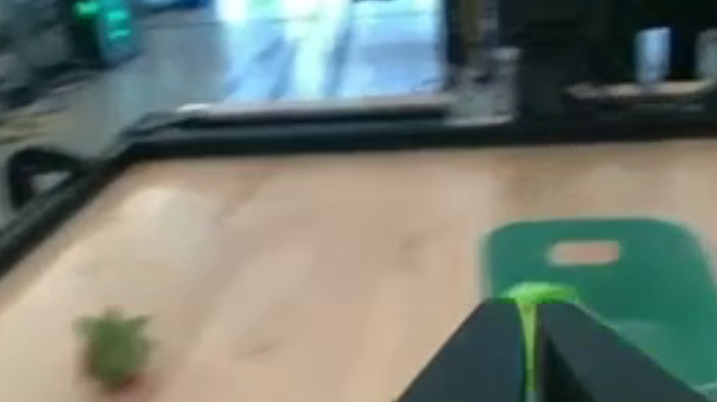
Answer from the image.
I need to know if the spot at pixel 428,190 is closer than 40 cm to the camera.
no
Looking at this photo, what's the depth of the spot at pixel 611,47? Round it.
108 cm
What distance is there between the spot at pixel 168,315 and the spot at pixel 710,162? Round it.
41 cm
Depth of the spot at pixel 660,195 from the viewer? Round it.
61 cm
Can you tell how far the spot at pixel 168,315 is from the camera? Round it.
52 cm
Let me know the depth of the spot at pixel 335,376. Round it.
44 cm
